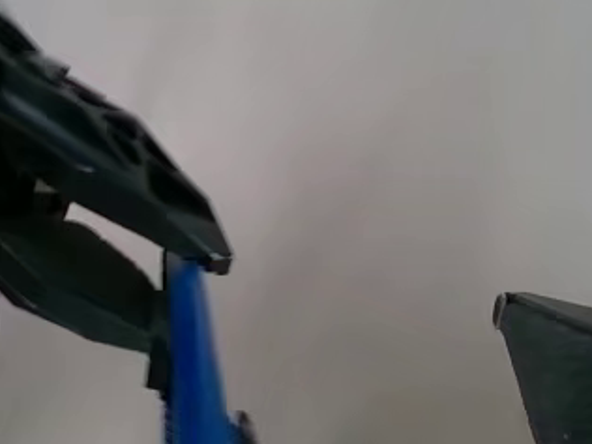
[request] How far does the camera sit from the spot at pixel (100,132)? Answer in a sentence.
[reply] The camera is separated from the spot at pixel (100,132) by 14.3 centimetres.
[request] Say the depth of the spot at pixel (74,298). Answer in a sentence.
[reply] The z-distance from the camera to the spot at pixel (74,298) is 13.4 centimetres.
[request] I want to know how far the spot at pixel (25,85) is from the camera. Answer in a sentence.
[reply] The camera is separated from the spot at pixel (25,85) by 14.9 centimetres.
[request] Range to the spot at pixel (210,212)? Answer in a sentence.
[reply] The depth of the spot at pixel (210,212) is 14.3 centimetres.
[request] Tell me how far into the scene the spot at pixel (130,188) sits, measured from the camera. Answer in a sentence.
[reply] Relative to the camera, the spot at pixel (130,188) sits at a depth of 13.8 centimetres.
[request] Along the viewing direction, how far away is the spot at pixel (4,107)? Answer in a sentence.
[reply] The depth at the spot at pixel (4,107) is 14.7 centimetres.
